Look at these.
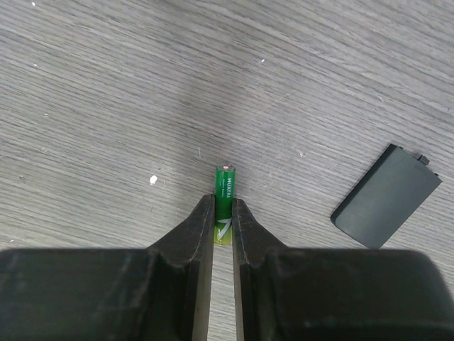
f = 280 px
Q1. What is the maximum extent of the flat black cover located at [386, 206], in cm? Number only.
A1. 5.9

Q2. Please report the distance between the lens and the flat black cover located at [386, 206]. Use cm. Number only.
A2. 15.8

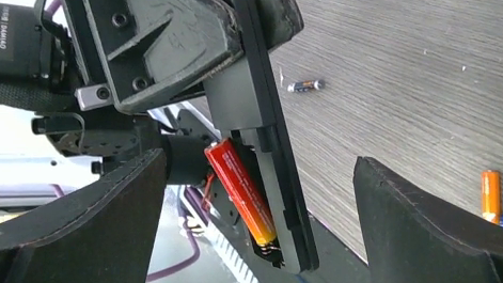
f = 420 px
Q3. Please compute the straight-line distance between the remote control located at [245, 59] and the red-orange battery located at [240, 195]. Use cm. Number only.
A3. 5.2

